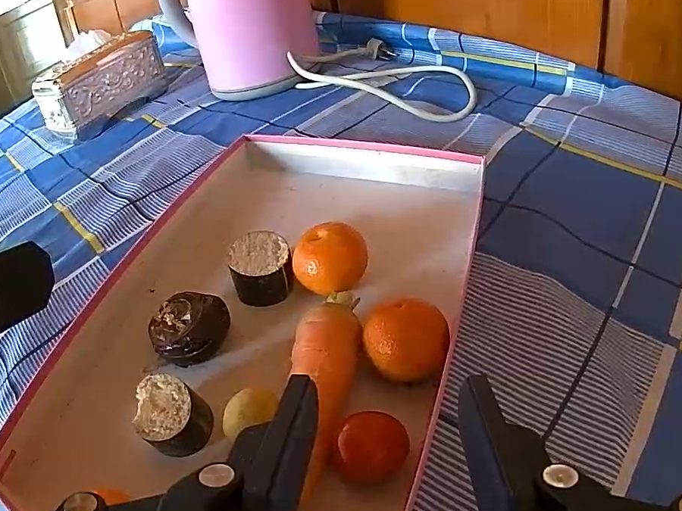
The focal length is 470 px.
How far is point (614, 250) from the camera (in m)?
0.277
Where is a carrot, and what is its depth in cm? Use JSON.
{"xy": [327, 334], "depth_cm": 20.1}
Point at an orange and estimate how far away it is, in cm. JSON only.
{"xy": [407, 334], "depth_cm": 19.5}
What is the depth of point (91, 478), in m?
0.172
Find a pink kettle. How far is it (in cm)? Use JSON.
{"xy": [251, 16], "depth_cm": 43.9}
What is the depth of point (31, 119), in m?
0.640
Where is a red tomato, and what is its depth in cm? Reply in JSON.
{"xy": [373, 443], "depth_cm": 16.6}
